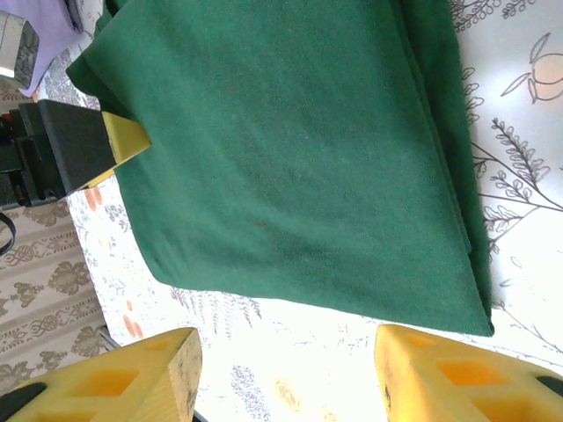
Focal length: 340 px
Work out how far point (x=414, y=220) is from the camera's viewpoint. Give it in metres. Roughly 0.135 meters.
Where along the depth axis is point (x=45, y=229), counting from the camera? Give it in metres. Roughly 0.633 meters.
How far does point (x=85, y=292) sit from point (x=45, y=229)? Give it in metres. Roughly 0.146 meters.
